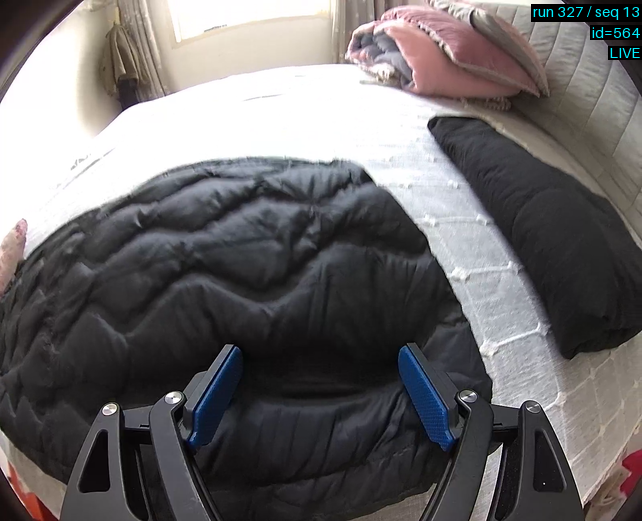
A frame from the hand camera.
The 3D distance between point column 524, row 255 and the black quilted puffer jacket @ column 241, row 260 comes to 26 cm.
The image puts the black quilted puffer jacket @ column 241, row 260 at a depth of 15 cm.
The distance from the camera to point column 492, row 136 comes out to 26 cm.
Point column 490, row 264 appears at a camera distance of 21 cm.
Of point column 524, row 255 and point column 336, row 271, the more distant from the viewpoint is point column 524, row 255.
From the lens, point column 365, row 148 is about 34 cm away.
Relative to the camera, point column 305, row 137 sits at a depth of 37 cm.
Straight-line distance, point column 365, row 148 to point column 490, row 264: 25 cm.
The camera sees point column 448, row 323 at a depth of 13 cm.
